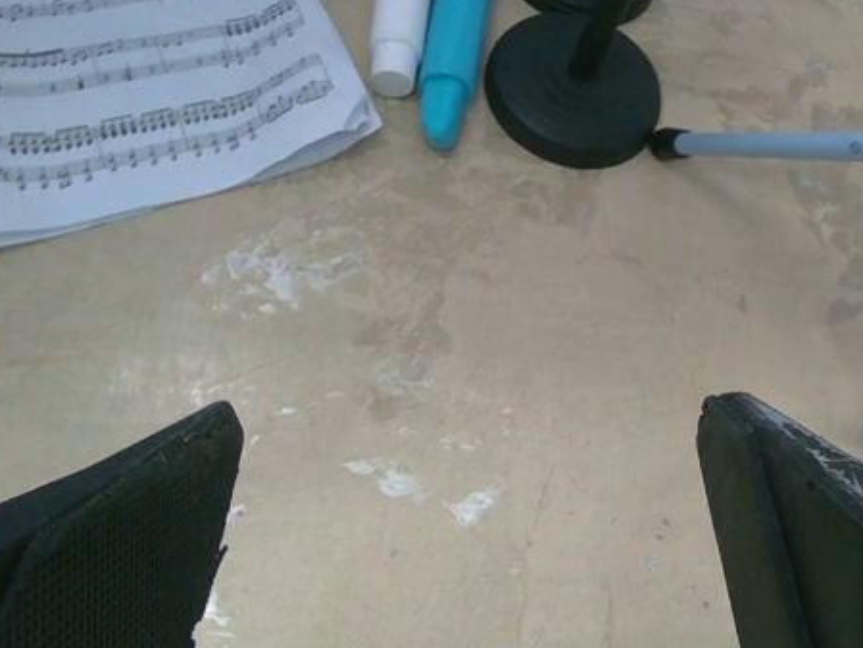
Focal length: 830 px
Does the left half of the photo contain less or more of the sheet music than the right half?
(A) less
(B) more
(B)
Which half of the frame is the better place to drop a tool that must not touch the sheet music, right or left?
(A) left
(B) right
(B)
